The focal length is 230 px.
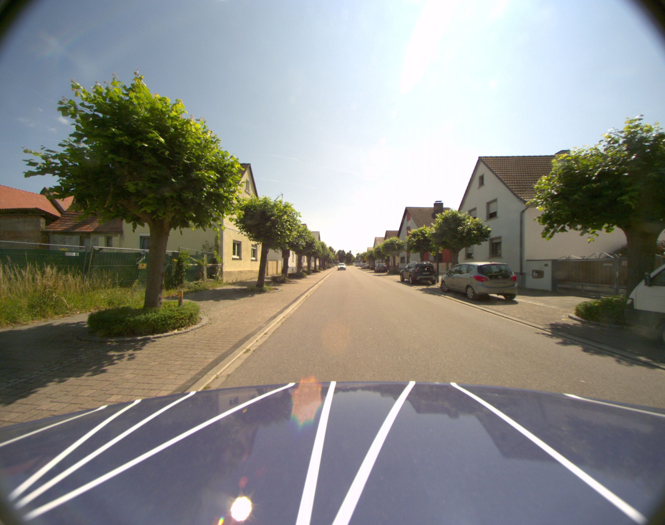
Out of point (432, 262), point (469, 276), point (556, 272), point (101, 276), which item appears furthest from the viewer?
point (432, 262)

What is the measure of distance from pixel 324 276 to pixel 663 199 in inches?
928

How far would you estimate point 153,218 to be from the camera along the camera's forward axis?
171 inches

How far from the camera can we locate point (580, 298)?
10236 millimetres

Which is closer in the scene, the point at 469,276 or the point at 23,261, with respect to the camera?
the point at 23,261

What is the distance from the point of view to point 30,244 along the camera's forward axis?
15.1 metres

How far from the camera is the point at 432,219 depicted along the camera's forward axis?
110 feet

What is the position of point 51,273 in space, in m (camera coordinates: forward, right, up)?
(6.30, -7.61, -0.21)

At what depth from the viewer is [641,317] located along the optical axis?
4352 millimetres

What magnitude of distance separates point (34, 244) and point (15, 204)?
20916 millimetres

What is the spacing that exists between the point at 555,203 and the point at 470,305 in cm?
446

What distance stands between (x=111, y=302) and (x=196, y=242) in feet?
28.9

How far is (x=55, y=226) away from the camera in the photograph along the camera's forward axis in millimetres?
15660

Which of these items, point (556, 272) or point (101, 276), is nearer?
point (101, 276)

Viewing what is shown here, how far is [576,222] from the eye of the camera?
6585 millimetres

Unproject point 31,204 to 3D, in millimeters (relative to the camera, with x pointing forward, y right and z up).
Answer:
(28094, -36336, 7235)

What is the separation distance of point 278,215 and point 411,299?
7709 millimetres

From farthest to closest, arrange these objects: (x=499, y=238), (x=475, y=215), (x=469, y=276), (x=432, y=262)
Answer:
(x=432, y=262) > (x=475, y=215) > (x=499, y=238) > (x=469, y=276)

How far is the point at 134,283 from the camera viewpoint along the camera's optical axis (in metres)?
9.06

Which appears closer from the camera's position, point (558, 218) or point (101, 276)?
point (558, 218)

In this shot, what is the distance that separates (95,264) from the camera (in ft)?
25.3

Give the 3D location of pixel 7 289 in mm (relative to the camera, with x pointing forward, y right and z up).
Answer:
(5502, -7700, -574)

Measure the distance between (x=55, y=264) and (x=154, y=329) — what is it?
204 inches
